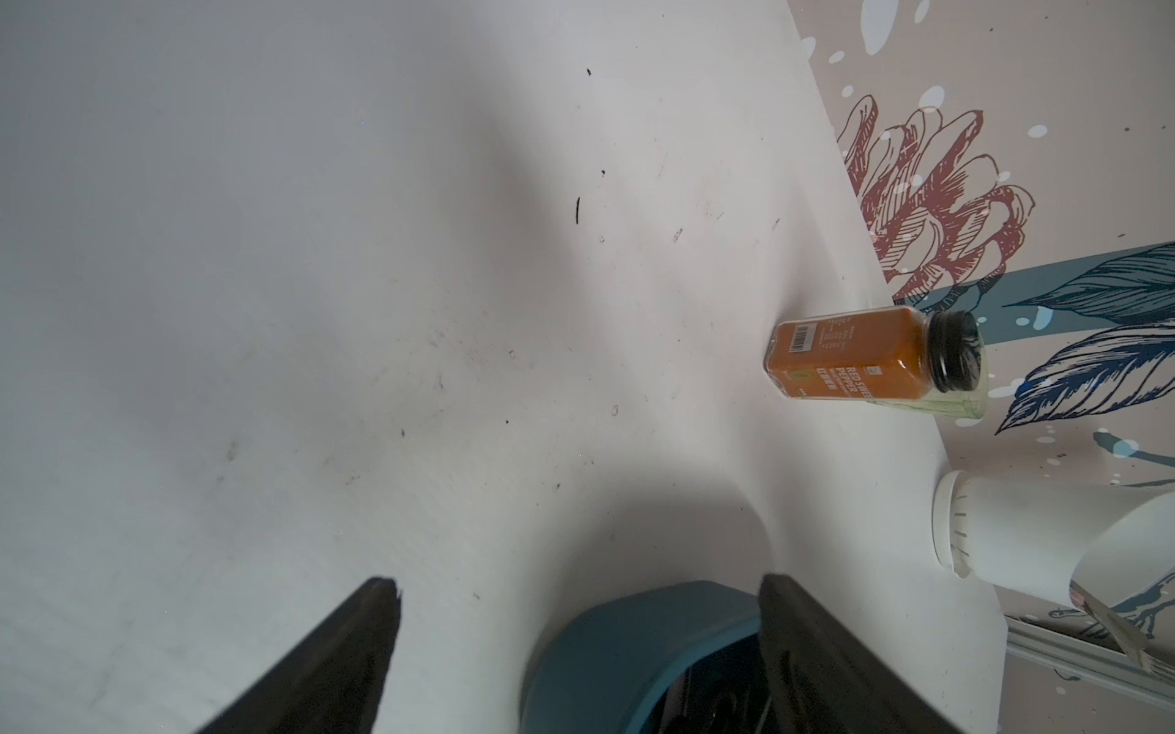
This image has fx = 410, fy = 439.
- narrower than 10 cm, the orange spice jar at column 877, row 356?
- Yes.
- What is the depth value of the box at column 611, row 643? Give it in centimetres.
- Maybe 16.1 cm.
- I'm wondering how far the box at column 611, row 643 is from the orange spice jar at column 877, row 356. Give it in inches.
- Roughly 8.2 in in a straight line.
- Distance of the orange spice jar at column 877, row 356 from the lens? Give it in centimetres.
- That's 24.1 cm.
